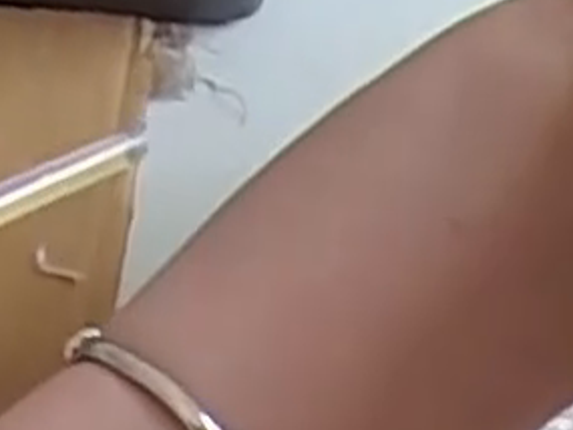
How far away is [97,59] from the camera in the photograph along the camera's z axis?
421mm

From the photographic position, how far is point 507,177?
278mm

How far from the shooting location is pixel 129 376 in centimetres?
26.0

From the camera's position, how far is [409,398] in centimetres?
27.5

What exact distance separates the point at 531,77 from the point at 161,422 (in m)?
0.10

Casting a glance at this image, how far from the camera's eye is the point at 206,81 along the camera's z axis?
1.362ft

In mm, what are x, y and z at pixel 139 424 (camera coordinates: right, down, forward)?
(-25, 36, 252)

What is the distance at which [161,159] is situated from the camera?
0.41 m

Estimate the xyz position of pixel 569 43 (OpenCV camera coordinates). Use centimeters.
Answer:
(5.7, -3.4, 29.4)

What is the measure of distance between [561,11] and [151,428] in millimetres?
121

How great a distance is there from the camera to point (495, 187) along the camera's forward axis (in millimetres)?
278

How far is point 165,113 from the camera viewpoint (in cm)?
41.1

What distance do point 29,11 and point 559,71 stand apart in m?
0.19

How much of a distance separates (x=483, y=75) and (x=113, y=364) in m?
0.09

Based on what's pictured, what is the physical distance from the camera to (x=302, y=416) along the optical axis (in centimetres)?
26.4

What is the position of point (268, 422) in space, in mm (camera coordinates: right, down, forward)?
(-3, 37, 262)
